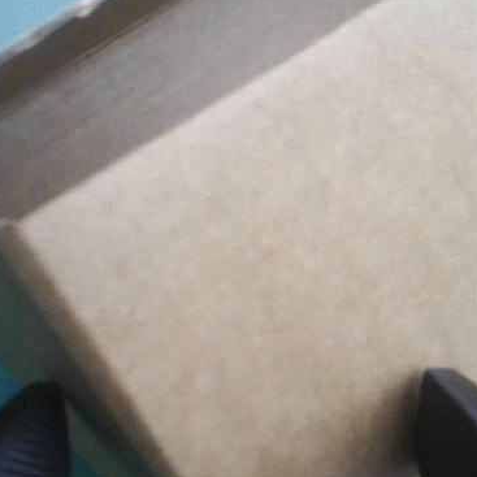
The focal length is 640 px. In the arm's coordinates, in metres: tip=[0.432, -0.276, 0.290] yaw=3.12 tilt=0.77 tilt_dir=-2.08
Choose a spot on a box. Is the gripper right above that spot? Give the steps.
Box: pixel (225, 203)
Going straight down, the gripper lands at: (245, 421)
Offset right in the image ≈ -0.018 m
Offset up in the image ≈ 0.029 m
Image right, in the arm's axes = (cos(yaw), sin(yaw)) = (cos(3.12), sin(3.12)) = (-1.000, 0.022)
Image up, in the arm's axes = (-sin(yaw), cos(yaw)) = (-0.022, -1.000)
Move = offset right × image right + offset up × image up = -0.018 × (-1.000, 0.022) + 0.029 × (-0.022, -1.000) = (0.017, -0.029) m
New position = tip + move = (0.432, -0.276) + (0.017, -0.029) = (0.449, -0.305) m
Distance to move = √(0.017² + (-0.029)²) = 0.034 m
Lined up (within 0.02 m)? 0.034 ≥ 0.02, so no
